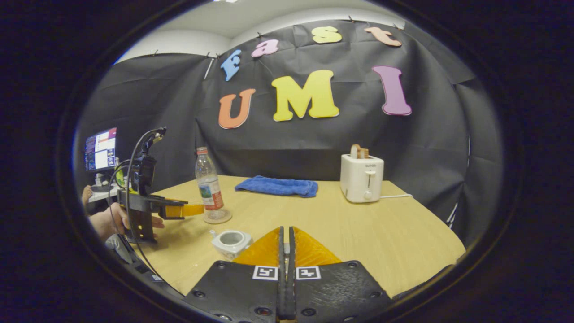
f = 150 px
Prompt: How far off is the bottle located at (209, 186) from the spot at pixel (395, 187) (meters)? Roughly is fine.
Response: 0.68

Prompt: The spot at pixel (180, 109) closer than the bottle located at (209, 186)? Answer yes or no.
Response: no

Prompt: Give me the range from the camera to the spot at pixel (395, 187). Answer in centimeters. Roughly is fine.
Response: 50

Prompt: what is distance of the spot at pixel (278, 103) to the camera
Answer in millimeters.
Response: 711

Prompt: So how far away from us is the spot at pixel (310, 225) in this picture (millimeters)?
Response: 330

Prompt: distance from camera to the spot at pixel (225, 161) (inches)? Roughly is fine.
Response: 38

